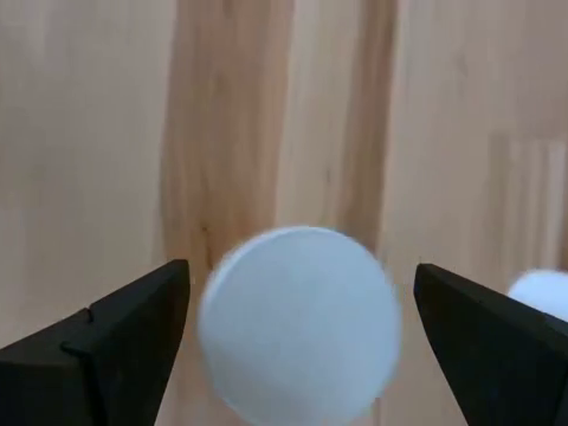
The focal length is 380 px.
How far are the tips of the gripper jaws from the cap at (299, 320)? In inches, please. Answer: about 1.1 in
